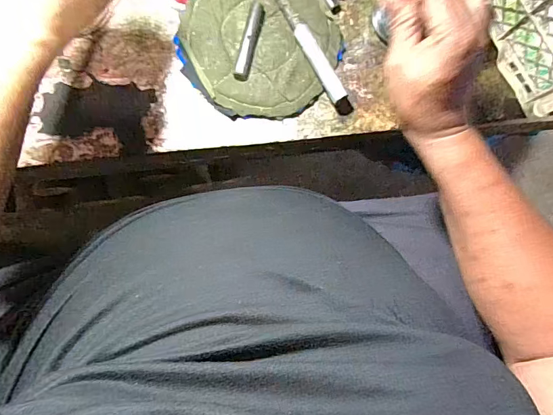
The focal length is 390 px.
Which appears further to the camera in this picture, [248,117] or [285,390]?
[248,117]

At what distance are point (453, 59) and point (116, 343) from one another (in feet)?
1.035

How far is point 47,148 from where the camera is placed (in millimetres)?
418

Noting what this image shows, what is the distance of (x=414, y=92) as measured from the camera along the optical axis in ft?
1.062

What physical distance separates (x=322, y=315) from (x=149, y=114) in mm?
300

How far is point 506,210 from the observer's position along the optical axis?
1.072 ft

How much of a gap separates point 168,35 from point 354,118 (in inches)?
8.86

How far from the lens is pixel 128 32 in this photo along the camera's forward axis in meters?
0.440

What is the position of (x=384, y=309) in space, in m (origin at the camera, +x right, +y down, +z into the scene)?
(0.078, 0.074, 0.279)

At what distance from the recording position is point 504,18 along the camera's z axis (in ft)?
1.457

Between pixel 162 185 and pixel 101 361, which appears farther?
pixel 162 185

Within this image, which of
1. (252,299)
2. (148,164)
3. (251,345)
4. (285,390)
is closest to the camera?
(285,390)

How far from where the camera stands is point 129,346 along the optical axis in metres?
0.245

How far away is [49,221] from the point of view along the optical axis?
0.869 meters

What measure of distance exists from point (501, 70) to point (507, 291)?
0.968 feet

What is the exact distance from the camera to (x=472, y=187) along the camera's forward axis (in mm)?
335

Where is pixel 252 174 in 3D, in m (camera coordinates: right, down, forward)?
(-0.058, -0.079, 0.961)

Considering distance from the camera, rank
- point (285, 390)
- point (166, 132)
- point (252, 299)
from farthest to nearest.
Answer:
1. point (166, 132)
2. point (252, 299)
3. point (285, 390)

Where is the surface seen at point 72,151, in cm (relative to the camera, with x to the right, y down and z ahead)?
(-21.5, -5.8, 42.0)

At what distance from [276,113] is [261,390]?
12.15 inches

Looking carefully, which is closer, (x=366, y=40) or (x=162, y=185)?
(x=366, y=40)

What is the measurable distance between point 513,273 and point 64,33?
38.8cm

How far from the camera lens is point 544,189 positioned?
3.519 ft
